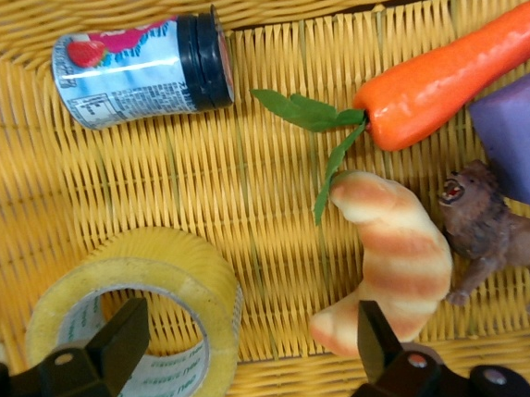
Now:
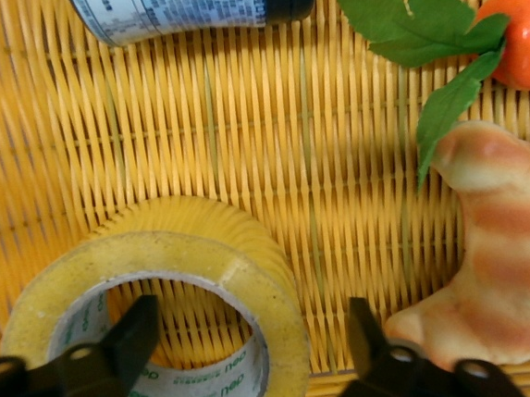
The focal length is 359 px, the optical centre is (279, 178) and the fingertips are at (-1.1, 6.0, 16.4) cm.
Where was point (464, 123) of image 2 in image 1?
[351, 173]
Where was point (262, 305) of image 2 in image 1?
[201, 306]
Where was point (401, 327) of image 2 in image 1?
[318, 323]
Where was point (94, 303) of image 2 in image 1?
[90, 306]
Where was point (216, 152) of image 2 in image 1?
[178, 193]
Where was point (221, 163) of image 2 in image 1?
[182, 201]
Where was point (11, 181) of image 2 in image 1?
[30, 220]
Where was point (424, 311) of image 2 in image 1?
[335, 310]
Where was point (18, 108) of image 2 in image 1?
[35, 168]
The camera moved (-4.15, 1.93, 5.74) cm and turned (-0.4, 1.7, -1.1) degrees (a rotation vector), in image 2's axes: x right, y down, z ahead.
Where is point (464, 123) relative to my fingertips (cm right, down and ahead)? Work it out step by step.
Match in image 1: (351, 173)
Lens distortion: small
Corrected for the turn = (351, 173) rotated by (0.4, -1.7, 1.1) degrees = (340, 172)
Parallax in x = 340 − 464 = -124 px
Pixels from centre = 340 − 279 = 61 px
Depth = (focal length × move right − pixels from centre × move ahead) / parallax = (359 × (-4.15) − 61 × 5.74) / (-124) = (-1489.85 − 350.14) / (-124) = -1839.99 / (-124) = 14.8 cm
Right of the camera = (x − centre x) × depth / focal length = (464 − 279) × 14.8 / 359 = 7.6 cm
Down from the camera = (y − centre y) × depth / focal length = (123 − 178) × 14.8 / 359 = -2.3 cm
From the fingertips = (right, down, depth) − fingertips = (7.6, -2.3, 14.8) − (-1.1, 6.0, 16.4) = (8.7, -8.3, -1.6) cm
Would the fingertips close on that exact spot? no
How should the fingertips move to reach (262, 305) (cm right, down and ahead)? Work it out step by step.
Match in image 1: (201, 306)
Lens distortion: small
Corrected for the turn = (201, 306) rotated by (0.4, -1.7, 1.1) degrees = (188, 302)
Parallax in x = 188 − 262 = -74 px
Pixels from centre = 188 − 279 = -91 px
Depth = (focal length × move right − pixels from centre × move ahead) / parallax = (359 × (-4.15) − (-91) × 5.74) / (-74) = (-1489.85 − (-522.34)) / (-74) = -967.51 / (-74) = 13.1 cm
Right of the camera = (x − centre x) × depth / focal length = (262 − 279) × 13.1 / 359 = -0.6 cm
Down from the camera = (y − centre y) × depth / focal length = (305 − 178) × 13.1 / 359 = 4.6 cm
From the fingertips = (right, down, depth) − fingertips = (-0.6, 4.6, 13.1) − (-1.1, 6.0, 16.4) = (0.5, -1.4, -3.3) cm
Would the fingertips close on that exact spot? maybe
